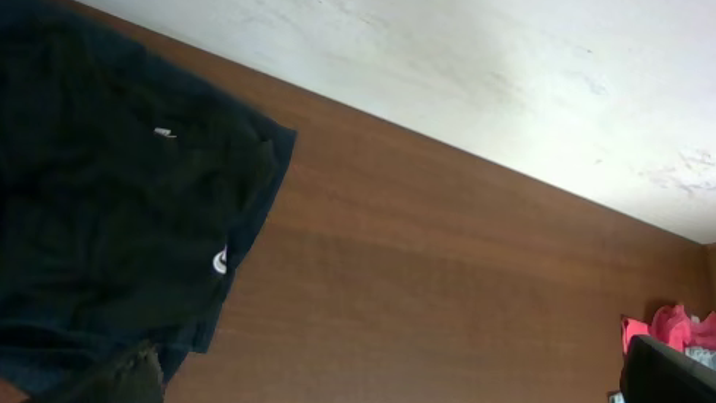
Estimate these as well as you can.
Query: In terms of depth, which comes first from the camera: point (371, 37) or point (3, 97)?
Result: point (3, 97)
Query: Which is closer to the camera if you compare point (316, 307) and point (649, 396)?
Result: point (649, 396)
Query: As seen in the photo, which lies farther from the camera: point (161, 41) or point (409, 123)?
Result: point (409, 123)
